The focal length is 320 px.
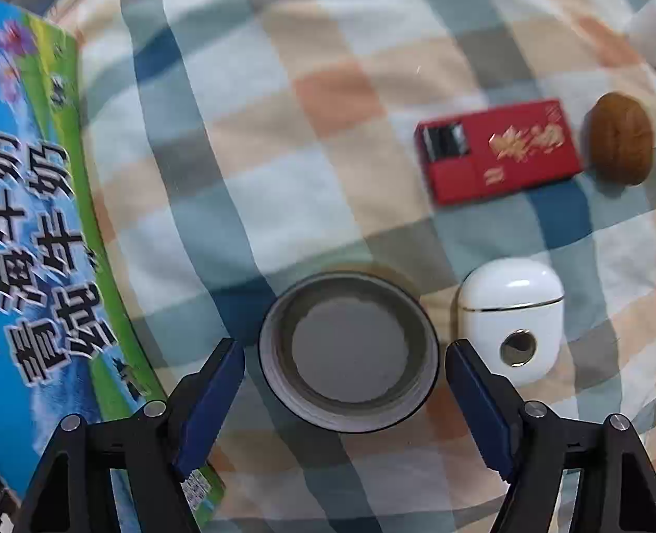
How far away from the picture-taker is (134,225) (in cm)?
14.7

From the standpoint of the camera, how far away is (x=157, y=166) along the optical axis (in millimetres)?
140

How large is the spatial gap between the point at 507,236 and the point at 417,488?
139mm

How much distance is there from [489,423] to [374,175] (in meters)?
0.098

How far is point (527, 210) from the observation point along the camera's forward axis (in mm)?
114

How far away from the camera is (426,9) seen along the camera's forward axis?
105mm

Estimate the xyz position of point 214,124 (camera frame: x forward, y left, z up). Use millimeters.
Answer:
(132, 53, 65)

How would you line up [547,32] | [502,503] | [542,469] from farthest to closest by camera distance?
[502,503] → [547,32] → [542,469]

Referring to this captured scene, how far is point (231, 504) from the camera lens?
0.170 meters

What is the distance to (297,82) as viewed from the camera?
0.403ft

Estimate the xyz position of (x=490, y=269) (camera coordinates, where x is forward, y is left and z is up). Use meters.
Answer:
(0.117, -0.065, -0.002)

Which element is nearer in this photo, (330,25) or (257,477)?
(330,25)

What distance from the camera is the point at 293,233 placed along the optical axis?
0.439 feet

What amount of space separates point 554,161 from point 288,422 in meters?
0.174

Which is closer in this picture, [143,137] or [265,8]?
[265,8]

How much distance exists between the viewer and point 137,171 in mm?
142

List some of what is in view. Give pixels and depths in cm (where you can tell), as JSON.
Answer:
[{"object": "red flat box", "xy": [496, 148], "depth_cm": 10.9}, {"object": "walnut", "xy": [619, 138]}, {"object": "round grey tin", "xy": [351, 342], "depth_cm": 13.2}, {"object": "white earbud case", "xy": [512, 315], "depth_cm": 11.0}]

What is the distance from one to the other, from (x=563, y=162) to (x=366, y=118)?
87mm
